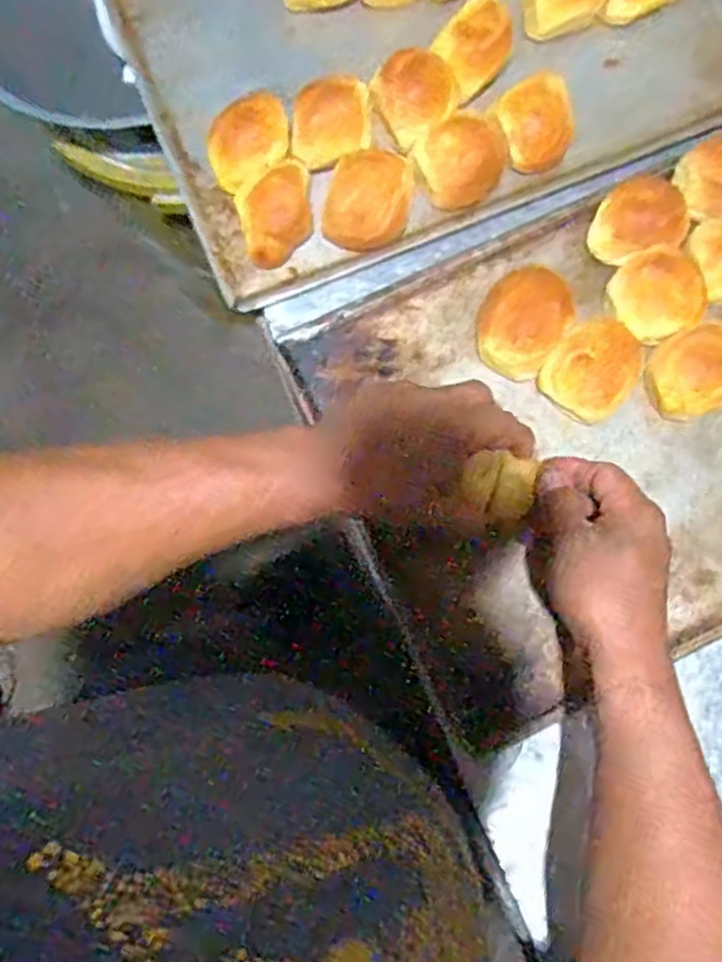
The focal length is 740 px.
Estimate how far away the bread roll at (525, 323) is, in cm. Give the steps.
Edges: (555, 272), (488, 367)
True size ≈ 8.4 cm
Apparent size = √((555 - 488)² + (367 - 272)²) = 116 px
Distance from the camera = focal length × true size / apparent size = 740 × 8.4 / 116 = 53.6 cm
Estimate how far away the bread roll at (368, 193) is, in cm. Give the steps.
Edges: (368, 148), (368, 252)
True size ≈ 7.6 cm
Apparent size = 252 - 148 = 104 px
Distance from the camera = focal length × true size / apparent size = 740 × 7.6 / 104 = 54.1 cm
